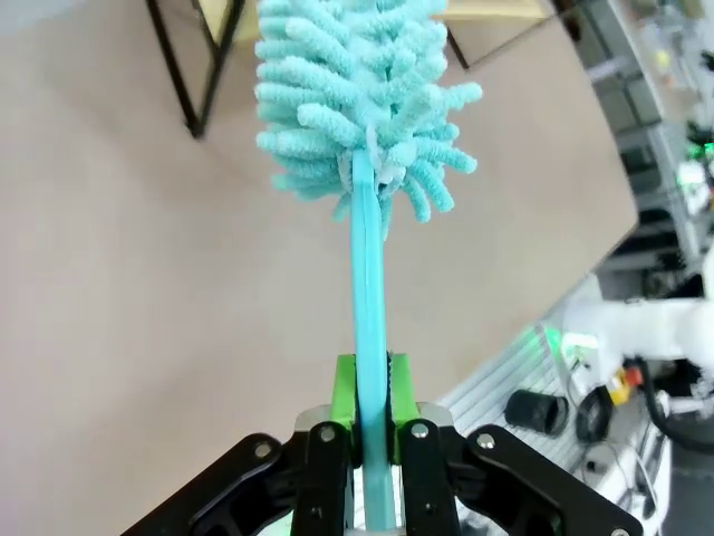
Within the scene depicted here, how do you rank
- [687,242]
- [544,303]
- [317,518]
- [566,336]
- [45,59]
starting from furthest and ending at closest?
[687,242], [566,336], [544,303], [45,59], [317,518]

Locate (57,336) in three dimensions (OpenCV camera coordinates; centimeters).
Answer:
(-27.7, 5.8, 29.9)

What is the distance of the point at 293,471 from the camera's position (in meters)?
0.097

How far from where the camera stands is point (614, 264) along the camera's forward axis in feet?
5.923

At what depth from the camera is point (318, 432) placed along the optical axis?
0.104m

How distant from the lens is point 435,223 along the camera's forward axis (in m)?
0.492

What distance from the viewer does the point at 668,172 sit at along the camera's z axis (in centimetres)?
136.6

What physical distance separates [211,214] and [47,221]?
16.7cm

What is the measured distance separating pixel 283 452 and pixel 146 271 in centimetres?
30.6

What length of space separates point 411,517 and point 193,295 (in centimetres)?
33.3

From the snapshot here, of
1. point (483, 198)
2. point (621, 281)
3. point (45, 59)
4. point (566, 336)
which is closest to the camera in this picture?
point (45, 59)

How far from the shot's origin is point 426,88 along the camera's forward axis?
4.72 inches

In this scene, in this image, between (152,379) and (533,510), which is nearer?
(533,510)

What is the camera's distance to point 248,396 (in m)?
0.378

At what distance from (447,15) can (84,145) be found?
367 millimetres

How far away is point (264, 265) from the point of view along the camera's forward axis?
1.297ft

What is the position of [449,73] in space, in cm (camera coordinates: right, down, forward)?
(13.2, -28.9, 52.5)

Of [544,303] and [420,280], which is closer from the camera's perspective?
[420,280]

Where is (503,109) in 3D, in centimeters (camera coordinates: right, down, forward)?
(22.9, -25.6, 57.0)

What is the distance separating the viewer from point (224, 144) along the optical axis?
38.2cm

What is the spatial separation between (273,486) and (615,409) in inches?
42.12

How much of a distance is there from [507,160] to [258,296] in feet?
1.348

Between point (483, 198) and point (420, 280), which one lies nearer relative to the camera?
point (420, 280)
